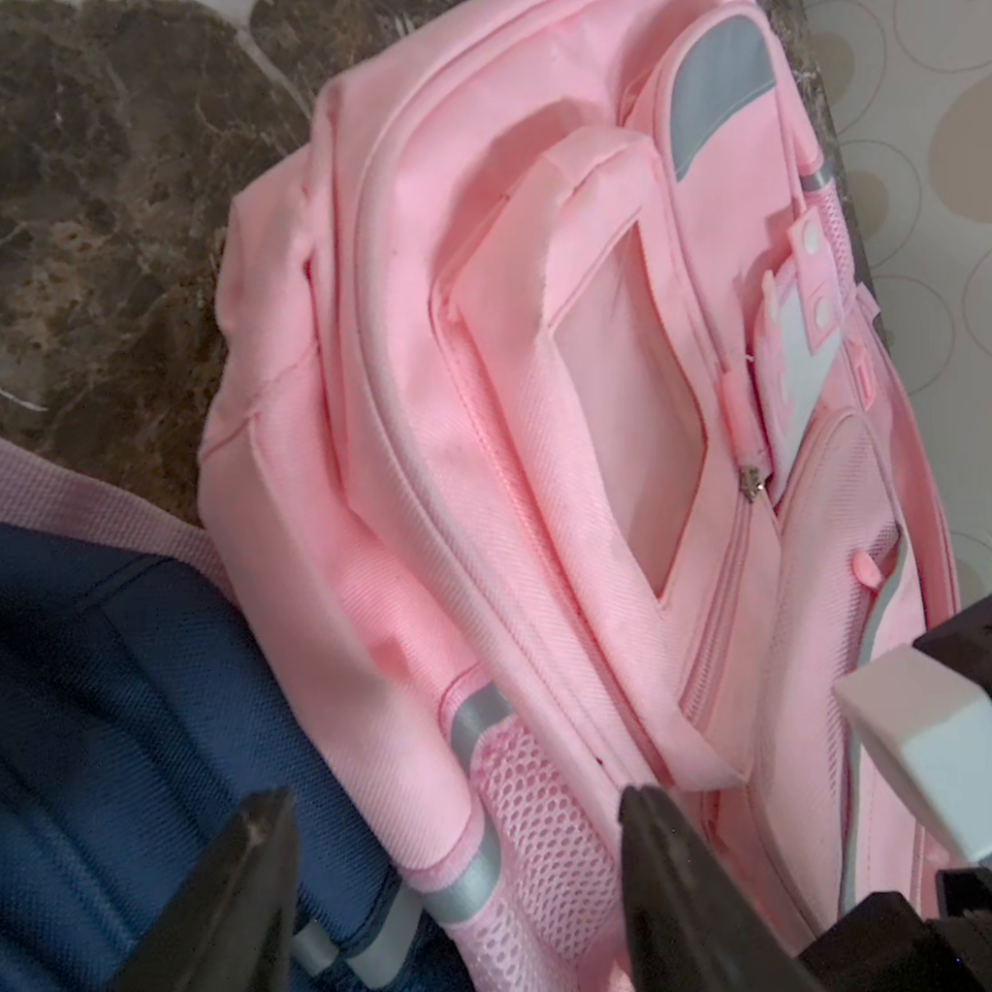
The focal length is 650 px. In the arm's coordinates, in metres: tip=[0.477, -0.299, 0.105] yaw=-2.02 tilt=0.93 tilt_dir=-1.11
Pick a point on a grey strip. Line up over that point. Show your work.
Grey strip: pixel (484, 708)
Spot straight below the gripper: (345, 773)
Gap right in the image ≈ 0.027 m
Gap up in the image ≈ 0.009 m
Image right, in the arm's axes = (cos(yaw), sin(yaw)) = (cos(-2.02), sin(-2.02)) = (-0.434, -0.901)
Image up, in the arm's axes = (-sin(yaw), cos(yaw)) = (0.901, -0.434)
Move = gap right × image right + gap up × image up = 0.027 × (-0.434, -0.901) + 0.009 × (0.901, -0.434) = (-0.004, -0.028) m
Target = tip + move = (0.477, -0.299) + (-0.004, -0.028) = (0.473, -0.327) m
Length of the move = √((-0.004)² + (-0.028)²) = 0.028 m
Lined up to begin with (within 0.02 m)? 0.028 ≥ 0.02, so no
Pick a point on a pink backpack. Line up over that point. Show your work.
Pink backpack: pixel (574, 518)
Spot straight below the gripper: (345, 773)
Gap right in the image ≈ 0.043 m
Gap up in the image ≈ 0.045 m
Image right, in the arm's axes = (cos(yaw), sin(yaw)) = (cos(-2.02), sin(-2.02)) = (-0.434, -0.901)
Image up, in the arm's axes = (-sin(yaw), cos(yaw)) = (0.901, -0.434)
Move = gap right × image right + gap up × image up = 0.043 × (-0.434, -0.901) + 0.045 × (0.901, -0.434) = (0.022, -0.058) m
Target = tip + move = (0.477, -0.299) + (0.022, -0.058) = (0.499, -0.357) m
Length of the move = √(0.022² + (-0.058)²) = 0.062 m
Lined up to begin with (within 0.02 m)? 0.062 ≥ 0.02, so no
